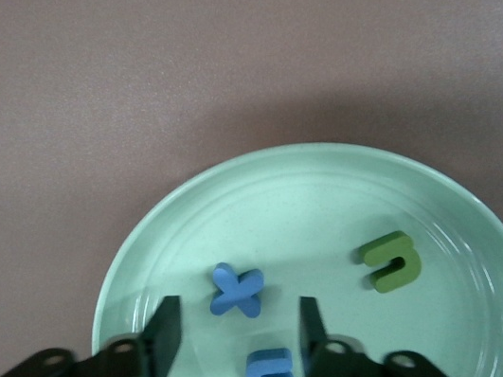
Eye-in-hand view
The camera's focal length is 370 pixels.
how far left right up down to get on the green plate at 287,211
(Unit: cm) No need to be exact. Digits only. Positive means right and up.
[2, 5]
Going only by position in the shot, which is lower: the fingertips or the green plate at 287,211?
the fingertips
